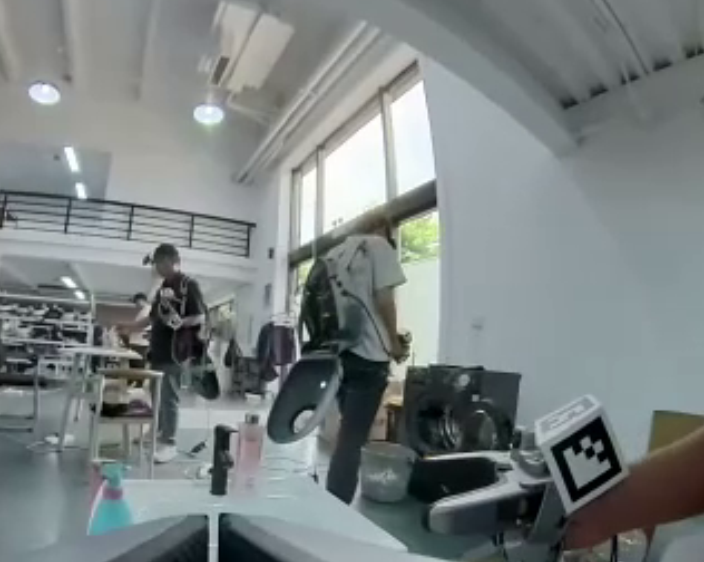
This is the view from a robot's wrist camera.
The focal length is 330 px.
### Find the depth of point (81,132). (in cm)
540

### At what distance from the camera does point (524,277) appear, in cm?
286

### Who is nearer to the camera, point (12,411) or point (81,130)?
point (12,411)

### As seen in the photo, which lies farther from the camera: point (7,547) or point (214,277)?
point (214,277)

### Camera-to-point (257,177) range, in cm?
745

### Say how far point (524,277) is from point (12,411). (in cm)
495

